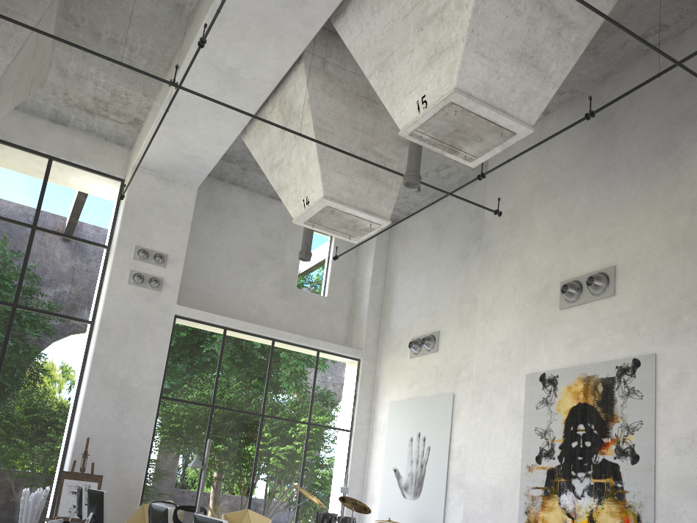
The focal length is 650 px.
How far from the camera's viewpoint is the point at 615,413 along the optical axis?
8.61 m

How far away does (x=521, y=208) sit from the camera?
11.8 meters

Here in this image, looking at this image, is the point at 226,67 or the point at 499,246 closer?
the point at 226,67

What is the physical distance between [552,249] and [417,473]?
533 cm

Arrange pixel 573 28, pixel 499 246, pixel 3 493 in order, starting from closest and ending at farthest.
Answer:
pixel 573 28
pixel 499 246
pixel 3 493

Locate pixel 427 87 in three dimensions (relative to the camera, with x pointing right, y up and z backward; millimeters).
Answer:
(911, 1967, -7765)

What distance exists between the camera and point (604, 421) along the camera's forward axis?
28.6 feet

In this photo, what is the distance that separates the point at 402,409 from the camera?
13981 mm

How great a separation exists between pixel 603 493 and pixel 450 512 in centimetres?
392

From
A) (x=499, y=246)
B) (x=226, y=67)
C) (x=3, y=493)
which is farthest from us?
(x=3, y=493)

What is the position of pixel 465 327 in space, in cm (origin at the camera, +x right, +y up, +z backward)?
(235, -132, -1292)

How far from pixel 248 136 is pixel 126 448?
6.40 meters

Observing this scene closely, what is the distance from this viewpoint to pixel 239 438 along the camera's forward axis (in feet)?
97.4

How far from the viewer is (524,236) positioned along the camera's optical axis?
37.6ft

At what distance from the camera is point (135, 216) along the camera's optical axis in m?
13.7

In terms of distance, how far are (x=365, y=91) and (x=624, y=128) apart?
4.01 m

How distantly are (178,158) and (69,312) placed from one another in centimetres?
2013

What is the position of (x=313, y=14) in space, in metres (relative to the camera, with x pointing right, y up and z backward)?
(-0.48, 3.30, -9.28)

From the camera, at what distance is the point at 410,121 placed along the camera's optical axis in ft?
26.4

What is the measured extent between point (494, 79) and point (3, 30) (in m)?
5.95

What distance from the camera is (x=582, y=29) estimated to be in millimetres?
7583

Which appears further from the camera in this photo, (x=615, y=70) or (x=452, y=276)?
(x=452, y=276)

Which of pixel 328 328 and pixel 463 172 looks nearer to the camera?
pixel 463 172
